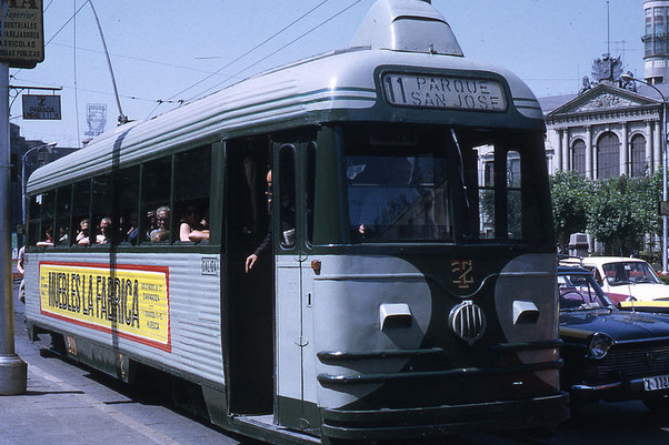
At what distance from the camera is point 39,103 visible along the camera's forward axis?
954 inches

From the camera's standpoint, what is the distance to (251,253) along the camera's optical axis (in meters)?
8.30

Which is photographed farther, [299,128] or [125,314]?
[125,314]

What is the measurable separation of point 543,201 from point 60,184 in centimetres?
892

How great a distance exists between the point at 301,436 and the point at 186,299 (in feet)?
7.86

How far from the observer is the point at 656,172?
6863 cm

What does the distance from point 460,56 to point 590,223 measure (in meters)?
65.2

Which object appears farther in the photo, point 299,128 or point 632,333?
point 632,333

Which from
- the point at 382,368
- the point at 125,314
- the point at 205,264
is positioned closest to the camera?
the point at 382,368

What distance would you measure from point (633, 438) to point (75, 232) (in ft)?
26.6

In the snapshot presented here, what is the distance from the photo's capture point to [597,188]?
75.9 meters

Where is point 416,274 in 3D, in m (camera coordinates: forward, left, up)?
(6.97, -0.60, -0.38)

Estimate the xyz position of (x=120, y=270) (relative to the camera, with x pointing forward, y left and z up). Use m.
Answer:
(11.22, 2.50, -0.56)

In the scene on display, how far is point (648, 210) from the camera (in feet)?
217

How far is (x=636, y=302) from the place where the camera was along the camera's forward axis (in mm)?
13894

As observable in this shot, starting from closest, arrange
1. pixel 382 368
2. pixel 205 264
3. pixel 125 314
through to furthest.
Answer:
pixel 382 368 < pixel 205 264 < pixel 125 314

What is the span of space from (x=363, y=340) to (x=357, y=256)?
60 cm

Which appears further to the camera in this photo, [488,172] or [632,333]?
[632,333]

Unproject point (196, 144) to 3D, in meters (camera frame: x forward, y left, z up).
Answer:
(8.94, 1.28, 0.72)

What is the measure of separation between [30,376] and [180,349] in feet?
16.2

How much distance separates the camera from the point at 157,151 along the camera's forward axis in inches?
396

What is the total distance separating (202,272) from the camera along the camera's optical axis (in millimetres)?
8593

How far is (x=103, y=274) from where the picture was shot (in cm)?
1190
